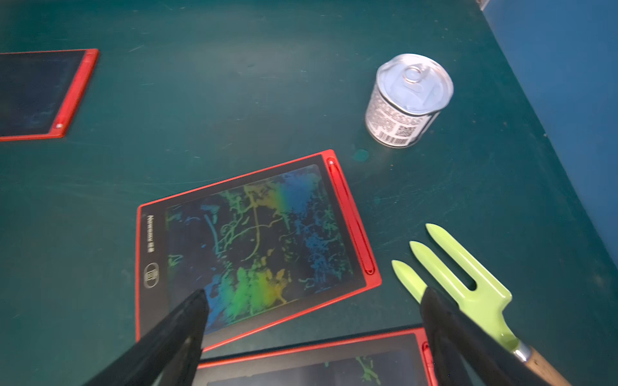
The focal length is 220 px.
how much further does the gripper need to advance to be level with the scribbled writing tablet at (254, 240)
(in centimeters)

About 11.5 cm, forward only.

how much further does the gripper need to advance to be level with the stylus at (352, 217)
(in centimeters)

About 13.5 cm, forward only.

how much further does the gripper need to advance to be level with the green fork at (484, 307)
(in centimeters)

About 7.1 cm, forward only.

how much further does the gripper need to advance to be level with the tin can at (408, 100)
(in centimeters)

About 17.3 cm, forward only.

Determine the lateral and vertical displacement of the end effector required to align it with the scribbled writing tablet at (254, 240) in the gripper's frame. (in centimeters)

Move the gripper 6.0 cm to the left and 6.7 cm down.

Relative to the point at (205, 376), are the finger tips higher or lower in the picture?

The finger tips are higher in the picture.

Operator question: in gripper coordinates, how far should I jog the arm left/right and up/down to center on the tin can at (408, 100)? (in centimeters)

Aligning the claw with the tin can at (408, 100) in the gripper's own frame takes 10.1 cm to the right and 5.7 cm up.

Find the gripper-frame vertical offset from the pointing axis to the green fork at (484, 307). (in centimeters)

For the arm to point straight at the green fork at (484, 307), its up/down shift in the tool frame is 10.3 cm down.

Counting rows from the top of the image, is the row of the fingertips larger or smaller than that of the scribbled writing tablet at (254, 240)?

The row number is larger for the fingertips.

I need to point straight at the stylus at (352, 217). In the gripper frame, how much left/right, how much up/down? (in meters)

The in-plane displacement from the gripper axis to the stylus at (352, 217) amounts to 0.046 m to the right and 0.053 m down.

